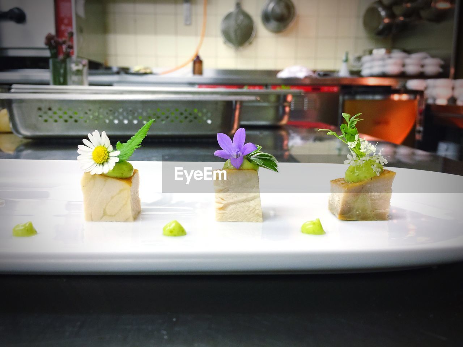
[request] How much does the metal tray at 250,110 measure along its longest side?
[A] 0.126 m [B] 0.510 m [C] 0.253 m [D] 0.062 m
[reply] B
